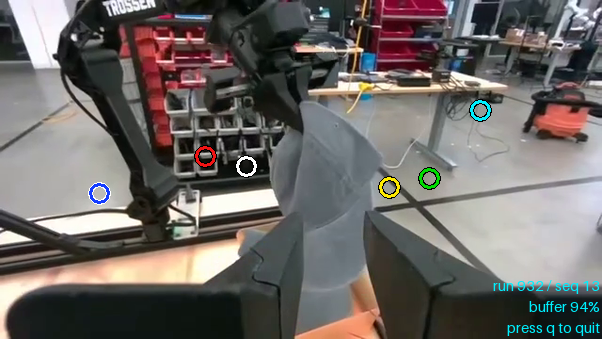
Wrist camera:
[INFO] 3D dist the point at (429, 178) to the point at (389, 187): 0.4 m.
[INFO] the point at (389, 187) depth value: 2.6 m.
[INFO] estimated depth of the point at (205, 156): 2.3 m.
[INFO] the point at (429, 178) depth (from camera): 2.7 m.
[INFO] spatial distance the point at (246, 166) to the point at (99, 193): 1.2 m.
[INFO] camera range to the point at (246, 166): 2.4 m.
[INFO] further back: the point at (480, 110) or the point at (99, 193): The point at (480, 110).
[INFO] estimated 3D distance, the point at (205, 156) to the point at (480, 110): 4.1 m.
